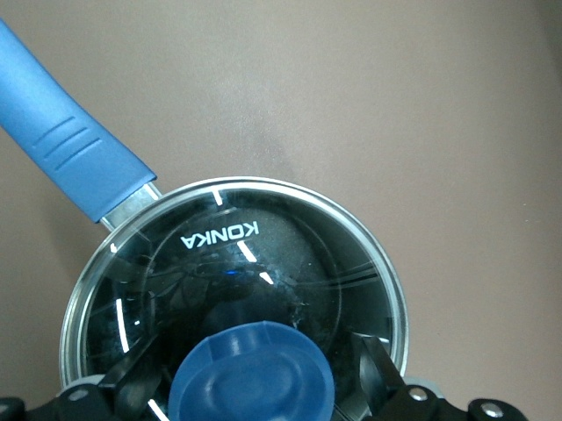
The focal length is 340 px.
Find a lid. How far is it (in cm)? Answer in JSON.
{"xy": [226, 253], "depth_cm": 17.2}
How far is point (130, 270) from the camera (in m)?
0.17
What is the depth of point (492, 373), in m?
0.28
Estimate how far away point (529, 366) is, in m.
0.29
